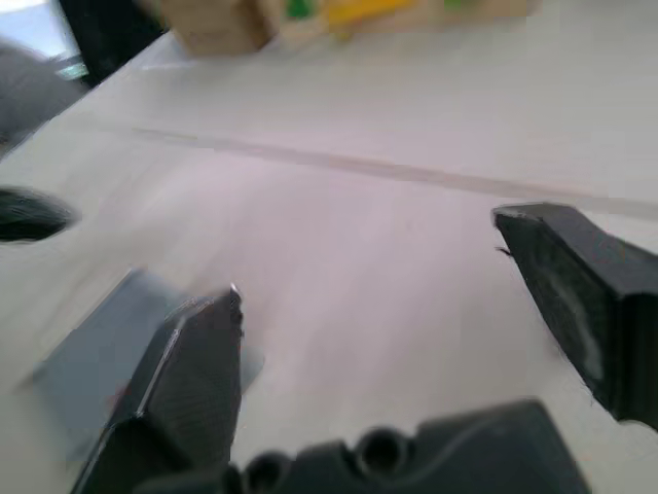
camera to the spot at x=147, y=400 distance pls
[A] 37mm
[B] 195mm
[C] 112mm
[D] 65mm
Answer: D
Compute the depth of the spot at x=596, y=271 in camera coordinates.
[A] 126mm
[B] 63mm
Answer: B
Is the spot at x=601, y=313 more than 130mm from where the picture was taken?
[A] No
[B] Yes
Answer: A
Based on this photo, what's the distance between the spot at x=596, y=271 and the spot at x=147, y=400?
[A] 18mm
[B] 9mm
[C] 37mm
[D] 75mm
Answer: D
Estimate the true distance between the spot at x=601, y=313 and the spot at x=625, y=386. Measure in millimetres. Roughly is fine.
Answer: 13mm
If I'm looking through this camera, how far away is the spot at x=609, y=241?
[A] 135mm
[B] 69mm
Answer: B
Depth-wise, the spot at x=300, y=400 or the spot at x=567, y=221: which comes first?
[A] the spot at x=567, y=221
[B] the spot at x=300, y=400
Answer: A
